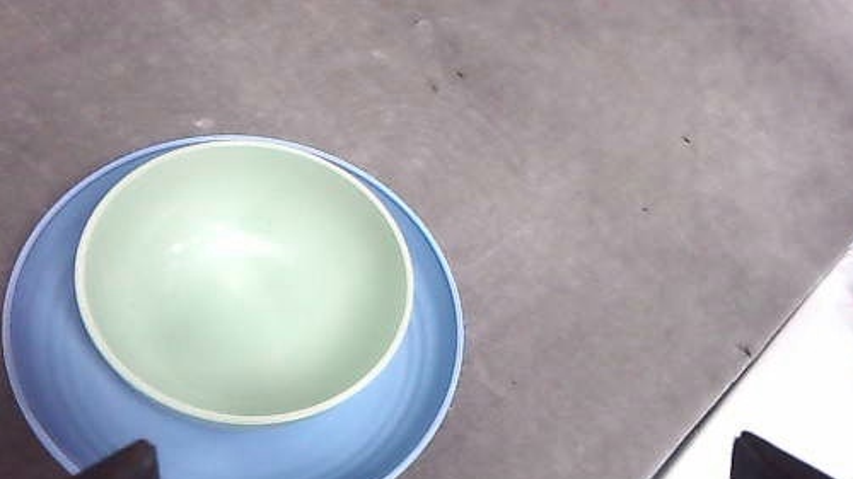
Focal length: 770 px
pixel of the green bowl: column 243, row 280
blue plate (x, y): column 420, row 375
